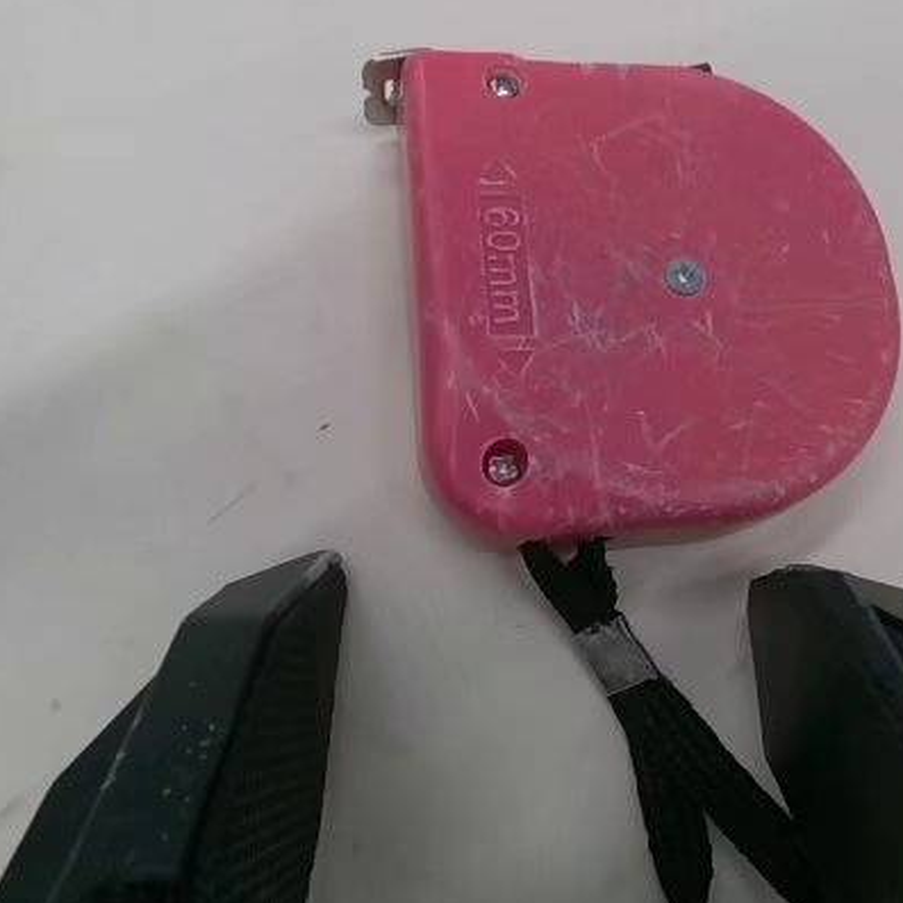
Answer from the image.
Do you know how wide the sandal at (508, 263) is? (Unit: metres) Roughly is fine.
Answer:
Sandal not visible
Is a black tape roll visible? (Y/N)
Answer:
N
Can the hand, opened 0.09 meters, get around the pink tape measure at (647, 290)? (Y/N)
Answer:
Y
